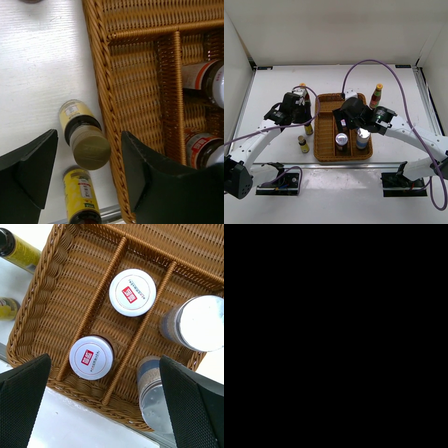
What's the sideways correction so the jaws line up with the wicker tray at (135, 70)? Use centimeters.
6.6 centimetres to the right
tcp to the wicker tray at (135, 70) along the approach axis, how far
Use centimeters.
14.4 centimetres
